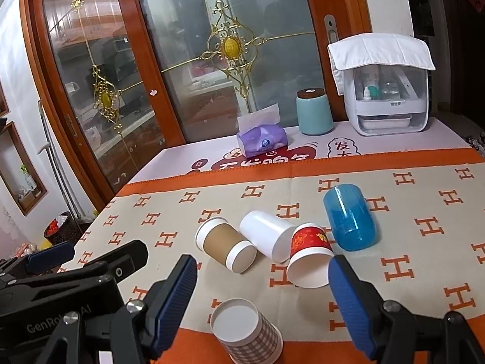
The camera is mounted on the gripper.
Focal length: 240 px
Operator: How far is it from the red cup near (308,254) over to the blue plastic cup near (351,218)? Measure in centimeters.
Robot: ~9.9 centimetres
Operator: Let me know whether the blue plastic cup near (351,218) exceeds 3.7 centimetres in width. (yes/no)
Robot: Yes
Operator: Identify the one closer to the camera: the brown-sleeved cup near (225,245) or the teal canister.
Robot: The brown-sleeved cup
